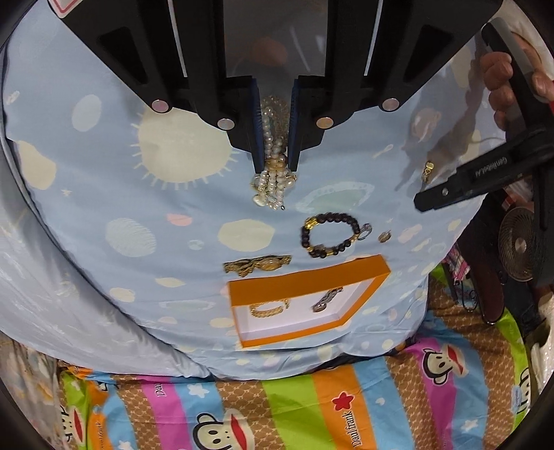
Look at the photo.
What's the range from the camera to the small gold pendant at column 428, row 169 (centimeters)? 18.0
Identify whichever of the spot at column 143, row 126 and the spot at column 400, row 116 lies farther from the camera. spot at column 400, row 116
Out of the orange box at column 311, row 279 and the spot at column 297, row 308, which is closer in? orange box at column 311, row 279
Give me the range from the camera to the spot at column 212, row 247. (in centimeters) 18.3
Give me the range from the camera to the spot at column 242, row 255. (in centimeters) 19.9
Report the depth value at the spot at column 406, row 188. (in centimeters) 19.4
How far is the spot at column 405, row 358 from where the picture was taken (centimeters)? 51.7
